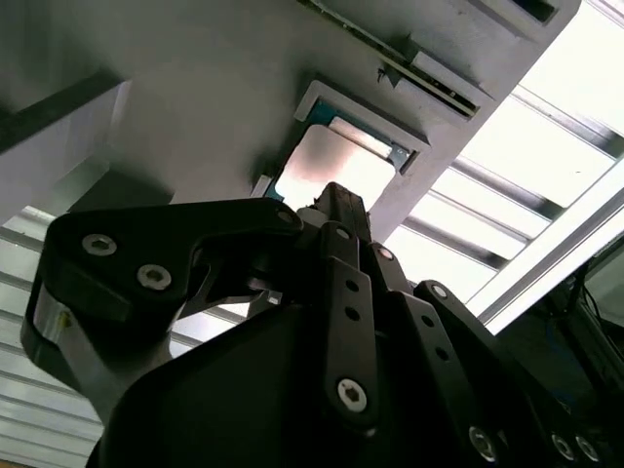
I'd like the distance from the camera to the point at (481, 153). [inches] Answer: ~7.2 inches
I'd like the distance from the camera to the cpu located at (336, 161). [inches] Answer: ~6.5 inches
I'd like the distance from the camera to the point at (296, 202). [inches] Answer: ~7.0 inches
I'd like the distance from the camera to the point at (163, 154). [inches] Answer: ~7.2 inches
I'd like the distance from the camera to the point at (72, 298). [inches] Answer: ~2.8 inches
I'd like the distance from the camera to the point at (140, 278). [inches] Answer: ~2.9 inches
